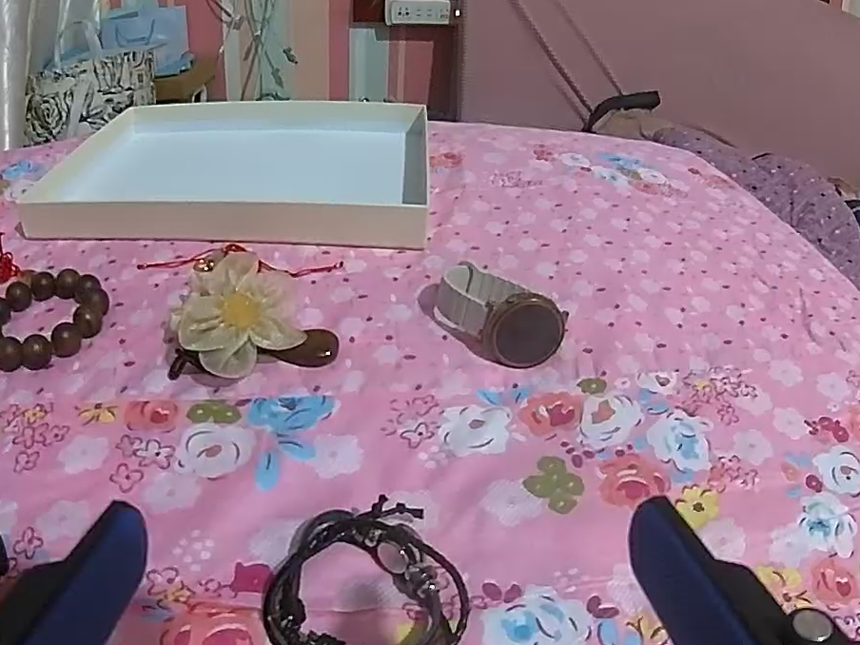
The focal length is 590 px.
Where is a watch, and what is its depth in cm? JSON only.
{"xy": [517, 325], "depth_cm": 30.7}
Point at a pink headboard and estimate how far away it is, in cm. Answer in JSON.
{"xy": [571, 20], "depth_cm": 110.3}
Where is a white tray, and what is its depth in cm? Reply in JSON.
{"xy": [243, 170], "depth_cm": 50.9}
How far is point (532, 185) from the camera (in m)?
0.483
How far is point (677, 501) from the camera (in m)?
0.236
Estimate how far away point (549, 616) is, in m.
0.197
